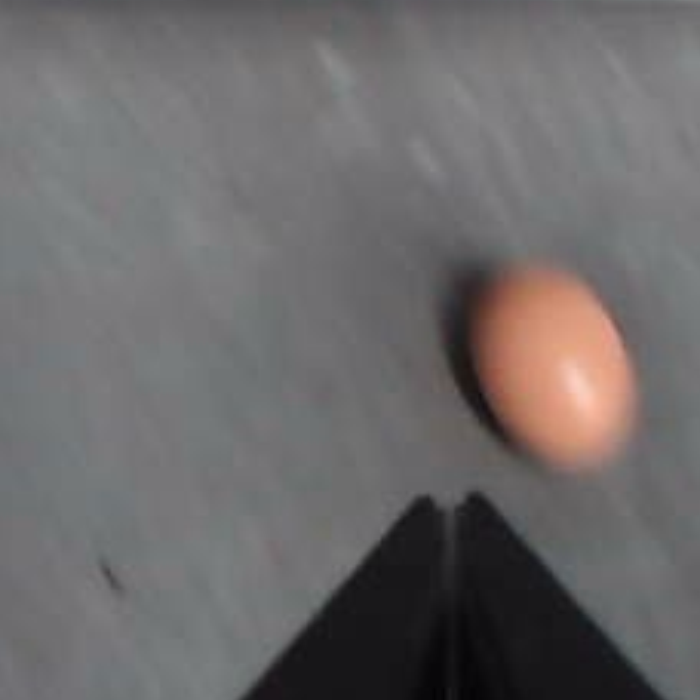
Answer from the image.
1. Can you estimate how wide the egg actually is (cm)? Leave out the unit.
4.5
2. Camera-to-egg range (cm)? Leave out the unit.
39.3
